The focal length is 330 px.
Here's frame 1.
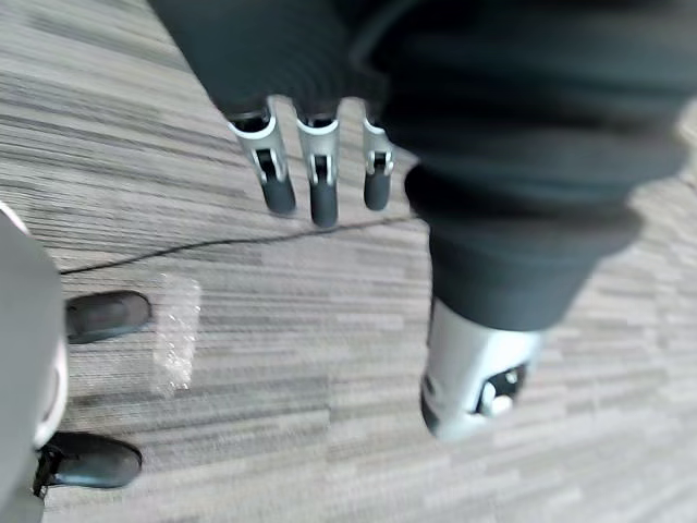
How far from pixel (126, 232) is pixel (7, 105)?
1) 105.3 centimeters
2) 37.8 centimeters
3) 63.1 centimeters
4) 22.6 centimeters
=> 4
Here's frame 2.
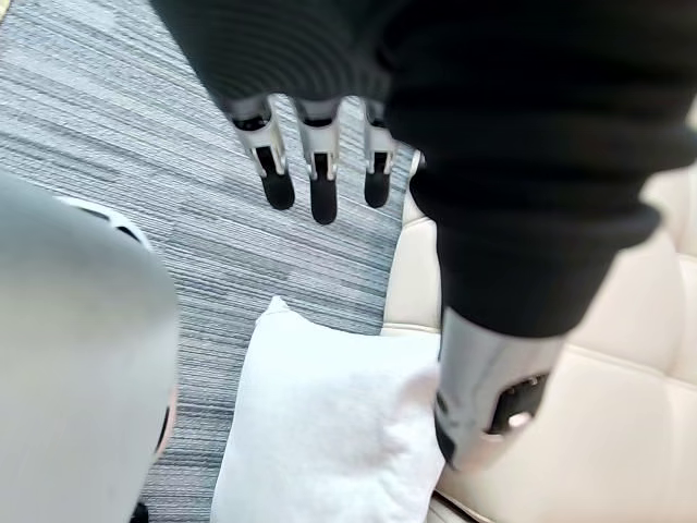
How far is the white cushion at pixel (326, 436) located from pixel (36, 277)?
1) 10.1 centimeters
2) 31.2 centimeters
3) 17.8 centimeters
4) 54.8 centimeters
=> 2
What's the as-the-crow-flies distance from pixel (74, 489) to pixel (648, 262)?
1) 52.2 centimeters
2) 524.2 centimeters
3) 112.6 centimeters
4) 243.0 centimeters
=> 1
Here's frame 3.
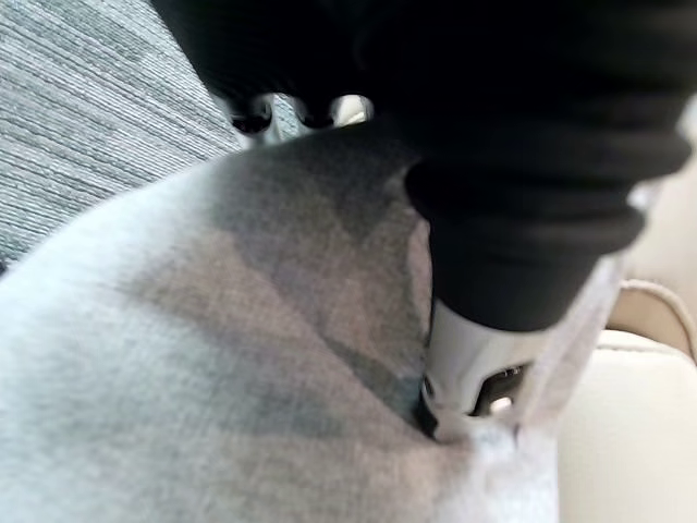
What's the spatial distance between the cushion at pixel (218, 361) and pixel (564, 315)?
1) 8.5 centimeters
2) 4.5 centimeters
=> 1
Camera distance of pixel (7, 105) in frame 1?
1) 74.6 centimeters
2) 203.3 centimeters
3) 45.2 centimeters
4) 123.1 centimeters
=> 3
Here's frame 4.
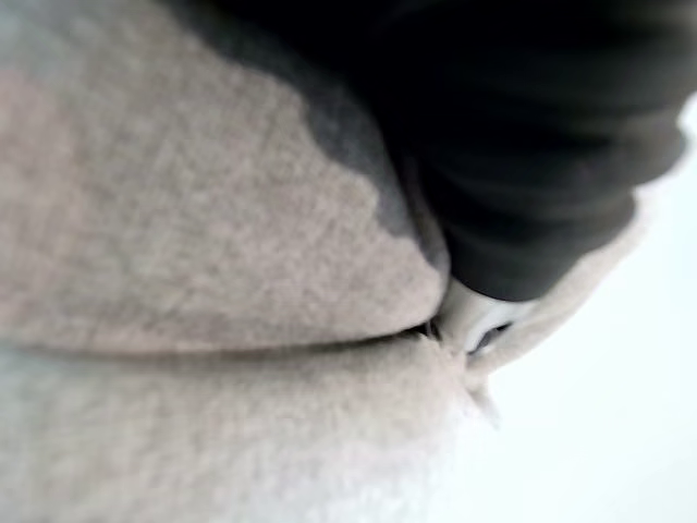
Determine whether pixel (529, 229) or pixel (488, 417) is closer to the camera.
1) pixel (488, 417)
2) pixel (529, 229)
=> 2
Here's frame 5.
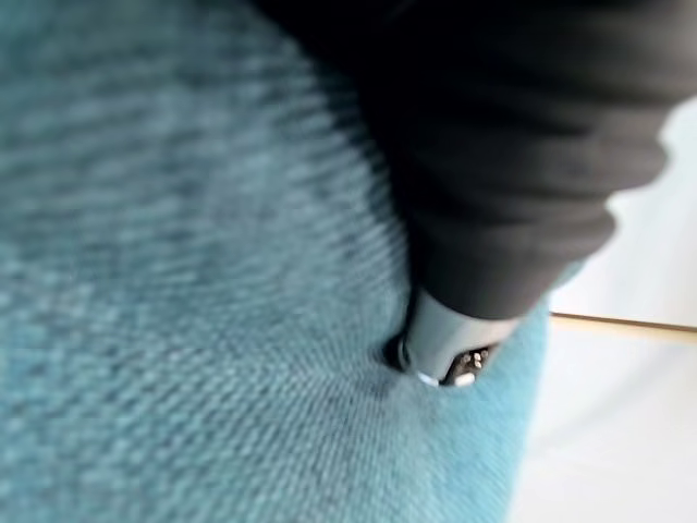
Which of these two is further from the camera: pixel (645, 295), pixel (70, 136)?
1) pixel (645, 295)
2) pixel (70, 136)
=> 1
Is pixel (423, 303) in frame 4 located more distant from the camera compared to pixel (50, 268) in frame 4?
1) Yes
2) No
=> 1
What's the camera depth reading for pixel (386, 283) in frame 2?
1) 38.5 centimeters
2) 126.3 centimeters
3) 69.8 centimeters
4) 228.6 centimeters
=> 3
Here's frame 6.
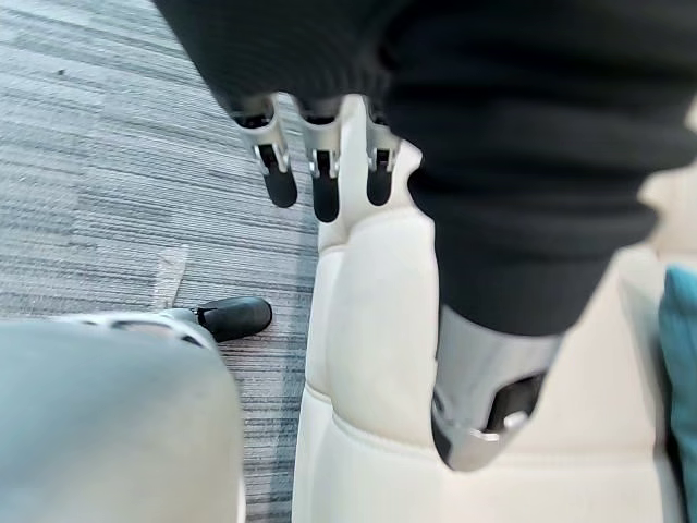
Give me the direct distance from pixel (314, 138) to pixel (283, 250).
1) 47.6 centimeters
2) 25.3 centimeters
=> 1
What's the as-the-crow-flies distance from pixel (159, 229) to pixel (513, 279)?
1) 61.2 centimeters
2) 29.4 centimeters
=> 1
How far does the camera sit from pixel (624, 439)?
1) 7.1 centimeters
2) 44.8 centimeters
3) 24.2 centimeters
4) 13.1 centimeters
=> 3
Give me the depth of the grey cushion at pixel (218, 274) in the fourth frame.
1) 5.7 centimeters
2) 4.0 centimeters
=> 1
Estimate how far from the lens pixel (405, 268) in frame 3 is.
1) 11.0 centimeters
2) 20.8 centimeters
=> 1
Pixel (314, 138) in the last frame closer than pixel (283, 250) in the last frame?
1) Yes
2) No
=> 1
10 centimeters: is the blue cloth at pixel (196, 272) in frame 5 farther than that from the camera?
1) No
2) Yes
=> 1
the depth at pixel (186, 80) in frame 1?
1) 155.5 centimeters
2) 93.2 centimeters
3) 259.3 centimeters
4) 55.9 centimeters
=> 4
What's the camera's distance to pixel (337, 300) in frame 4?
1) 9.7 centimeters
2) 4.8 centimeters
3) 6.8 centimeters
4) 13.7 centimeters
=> 3
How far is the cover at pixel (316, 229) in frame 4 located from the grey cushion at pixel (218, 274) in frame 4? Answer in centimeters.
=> 1.9 centimeters.
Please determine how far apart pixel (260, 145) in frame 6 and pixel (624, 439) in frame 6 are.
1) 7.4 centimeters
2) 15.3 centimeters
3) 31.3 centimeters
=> 3
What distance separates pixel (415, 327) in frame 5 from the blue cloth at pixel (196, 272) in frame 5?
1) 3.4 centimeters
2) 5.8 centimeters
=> 2
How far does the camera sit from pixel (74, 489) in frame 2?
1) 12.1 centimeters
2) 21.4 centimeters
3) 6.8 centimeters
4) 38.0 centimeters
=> 1
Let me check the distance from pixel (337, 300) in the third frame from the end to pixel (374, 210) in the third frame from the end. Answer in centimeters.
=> 2.0 centimeters.
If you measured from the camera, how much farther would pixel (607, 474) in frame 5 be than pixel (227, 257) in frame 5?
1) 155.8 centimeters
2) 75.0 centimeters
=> 2
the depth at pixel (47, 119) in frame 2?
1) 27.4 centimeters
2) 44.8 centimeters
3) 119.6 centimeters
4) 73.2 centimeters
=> 2
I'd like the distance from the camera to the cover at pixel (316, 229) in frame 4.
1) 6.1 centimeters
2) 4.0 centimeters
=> 1
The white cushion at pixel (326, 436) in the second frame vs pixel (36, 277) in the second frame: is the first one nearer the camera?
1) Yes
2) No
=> 2
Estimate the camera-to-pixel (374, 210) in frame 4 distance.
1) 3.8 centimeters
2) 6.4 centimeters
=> 2
